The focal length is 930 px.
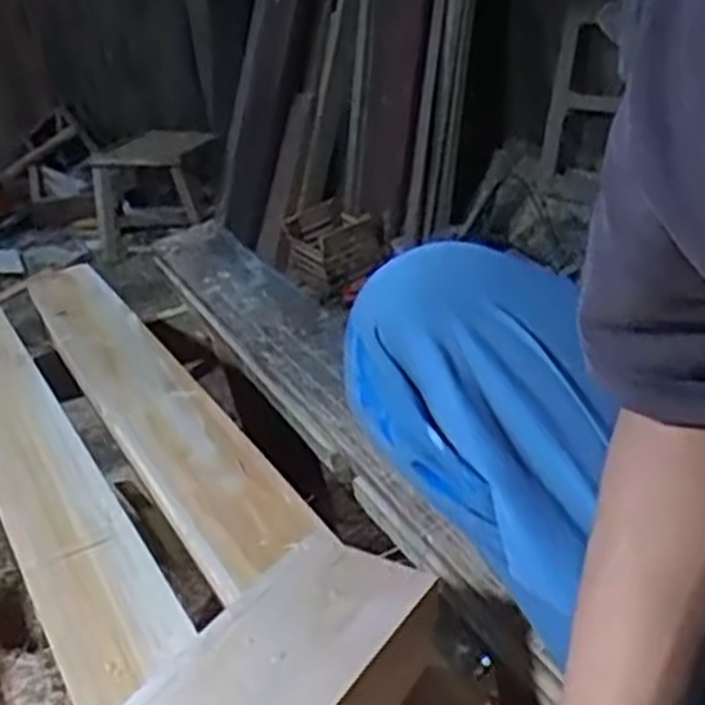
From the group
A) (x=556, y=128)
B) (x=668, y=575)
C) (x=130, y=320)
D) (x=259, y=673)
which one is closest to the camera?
(x=668, y=575)

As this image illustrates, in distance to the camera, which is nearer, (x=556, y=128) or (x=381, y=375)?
(x=381, y=375)

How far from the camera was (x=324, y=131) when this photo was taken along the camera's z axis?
7.993 ft

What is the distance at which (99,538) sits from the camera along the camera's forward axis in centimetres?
94.4

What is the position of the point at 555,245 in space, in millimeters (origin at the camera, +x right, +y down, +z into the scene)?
(520, -276, 2389)

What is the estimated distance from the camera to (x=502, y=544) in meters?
0.467

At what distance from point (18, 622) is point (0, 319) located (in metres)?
0.556

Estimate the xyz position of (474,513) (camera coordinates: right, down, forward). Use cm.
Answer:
(6.1, 8.1, 47.4)

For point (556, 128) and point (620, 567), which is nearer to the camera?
point (620, 567)

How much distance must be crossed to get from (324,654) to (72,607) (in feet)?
1.024

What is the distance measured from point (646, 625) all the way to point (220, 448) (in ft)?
2.425

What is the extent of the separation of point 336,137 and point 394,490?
1627 millimetres

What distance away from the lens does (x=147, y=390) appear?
3.872 ft

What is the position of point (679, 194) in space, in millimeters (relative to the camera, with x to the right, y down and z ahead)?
(109, -53, 311)

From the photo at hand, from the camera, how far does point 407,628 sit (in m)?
0.656

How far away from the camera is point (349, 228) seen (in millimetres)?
2407

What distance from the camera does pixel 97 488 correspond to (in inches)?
40.27

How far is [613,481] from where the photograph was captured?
16.19 inches

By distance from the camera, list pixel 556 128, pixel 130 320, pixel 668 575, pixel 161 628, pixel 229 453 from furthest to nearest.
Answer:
pixel 556 128 → pixel 130 320 → pixel 229 453 → pixel 161 628 → pixel 668 575

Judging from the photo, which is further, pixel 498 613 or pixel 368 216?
pixel 368 216

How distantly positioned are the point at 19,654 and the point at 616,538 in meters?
0.956

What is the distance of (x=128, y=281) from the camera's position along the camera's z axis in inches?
111.03

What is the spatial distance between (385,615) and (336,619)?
0.034m
